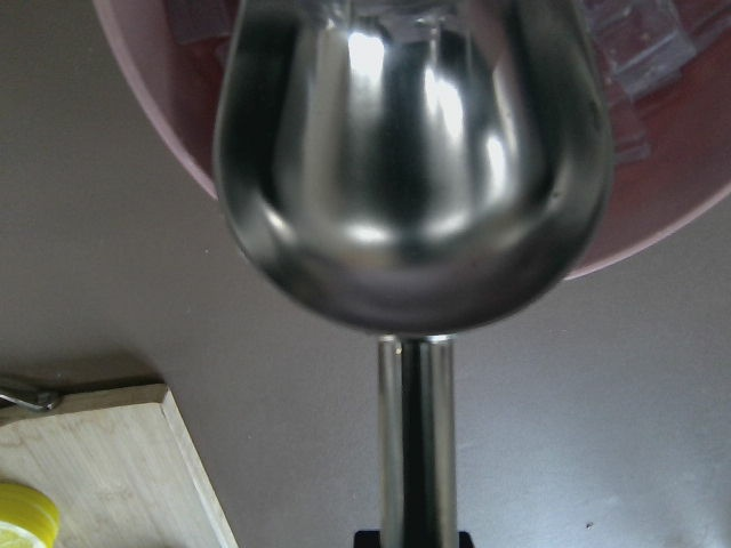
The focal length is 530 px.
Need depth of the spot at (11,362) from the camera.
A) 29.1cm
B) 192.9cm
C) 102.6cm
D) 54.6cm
A)
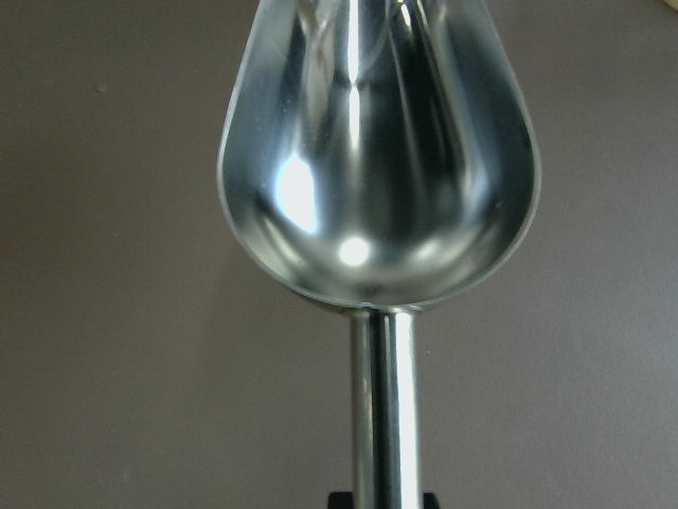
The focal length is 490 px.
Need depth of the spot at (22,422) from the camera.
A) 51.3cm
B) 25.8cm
B)
